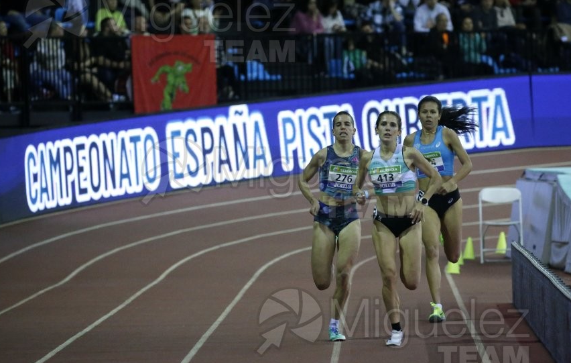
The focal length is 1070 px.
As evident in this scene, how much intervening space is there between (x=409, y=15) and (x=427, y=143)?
41.6 feet

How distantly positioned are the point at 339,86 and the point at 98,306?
10649 mm

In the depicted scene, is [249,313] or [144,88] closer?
[249,313]

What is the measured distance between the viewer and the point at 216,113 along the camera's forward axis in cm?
1985

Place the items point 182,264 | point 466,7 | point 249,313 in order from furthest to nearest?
point 466,7
point 182,264
point 249,313

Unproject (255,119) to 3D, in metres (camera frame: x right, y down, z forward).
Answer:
(-0.57, -1.18, 20.26)

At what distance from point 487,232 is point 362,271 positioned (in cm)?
364

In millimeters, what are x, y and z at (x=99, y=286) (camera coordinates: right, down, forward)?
(-2291, 1296, 13157)

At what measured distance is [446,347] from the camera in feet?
30.5

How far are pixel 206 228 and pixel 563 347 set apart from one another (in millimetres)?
9850

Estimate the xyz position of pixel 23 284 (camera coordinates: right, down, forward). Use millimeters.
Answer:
(-3305, 1292, 13450)

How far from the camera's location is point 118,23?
66.2ft

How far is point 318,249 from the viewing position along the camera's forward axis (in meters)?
9.61

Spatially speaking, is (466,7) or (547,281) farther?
(466,7)

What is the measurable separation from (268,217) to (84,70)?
4.53 metres

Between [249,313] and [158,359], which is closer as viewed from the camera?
[158,359]

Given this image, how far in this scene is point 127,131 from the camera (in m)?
18.9

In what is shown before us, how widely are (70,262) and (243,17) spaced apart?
346 inches

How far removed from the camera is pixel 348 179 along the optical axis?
960 centimetres

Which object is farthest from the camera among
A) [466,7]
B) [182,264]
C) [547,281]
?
[466,7]

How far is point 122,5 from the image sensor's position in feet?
69.6

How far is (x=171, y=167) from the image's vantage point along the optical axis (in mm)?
19508

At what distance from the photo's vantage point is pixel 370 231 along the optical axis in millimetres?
17272
